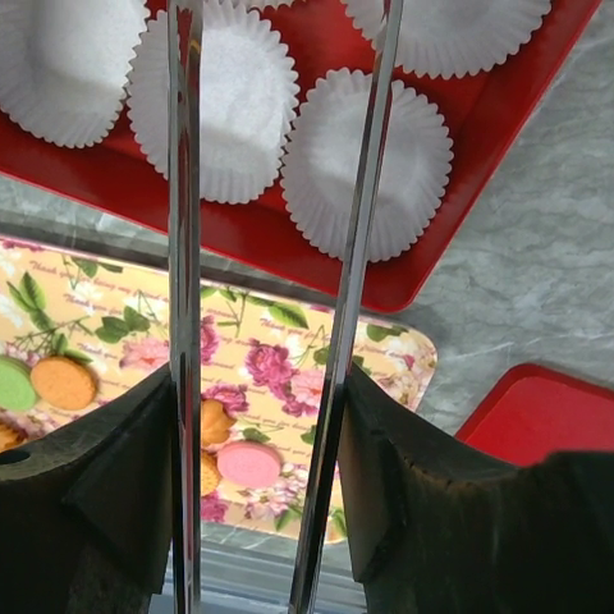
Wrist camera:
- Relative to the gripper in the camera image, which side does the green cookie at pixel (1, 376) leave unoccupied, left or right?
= right
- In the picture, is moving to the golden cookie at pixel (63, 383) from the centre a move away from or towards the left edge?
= towards
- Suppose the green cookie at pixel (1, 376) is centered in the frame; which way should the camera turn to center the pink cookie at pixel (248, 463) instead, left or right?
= right
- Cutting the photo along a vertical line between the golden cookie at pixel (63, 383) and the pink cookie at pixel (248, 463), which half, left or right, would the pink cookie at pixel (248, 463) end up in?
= right
